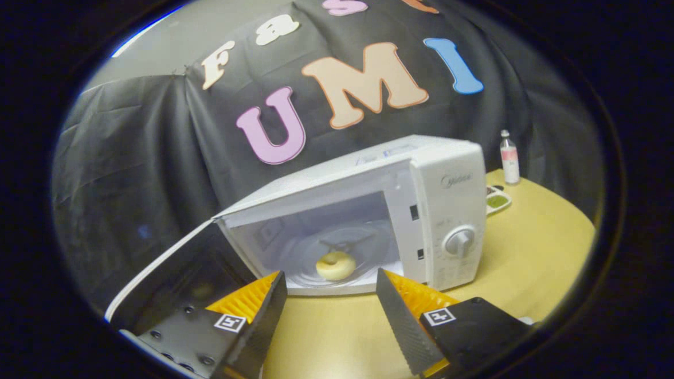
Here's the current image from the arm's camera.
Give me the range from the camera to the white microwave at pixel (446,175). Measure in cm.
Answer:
About 16.7 centimetres from the camera.
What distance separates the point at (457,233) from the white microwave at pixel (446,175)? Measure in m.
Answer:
approx 0.081 metres
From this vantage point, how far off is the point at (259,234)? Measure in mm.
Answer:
Somewhere near 344 millimetres.
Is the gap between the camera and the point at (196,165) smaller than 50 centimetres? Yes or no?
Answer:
No.
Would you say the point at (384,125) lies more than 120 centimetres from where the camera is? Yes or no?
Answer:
No.
